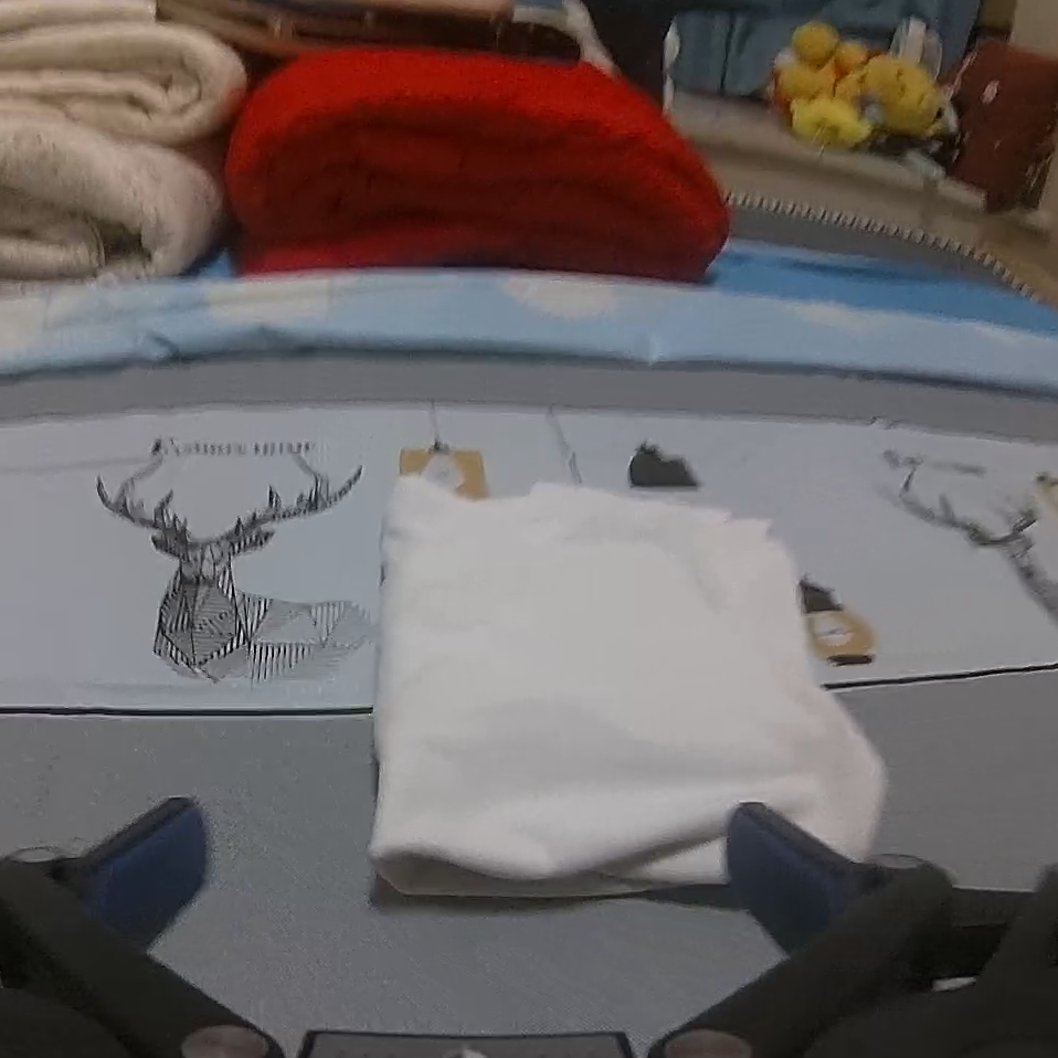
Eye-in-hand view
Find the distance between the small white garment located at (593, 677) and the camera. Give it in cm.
36.9
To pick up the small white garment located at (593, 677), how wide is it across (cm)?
21.2
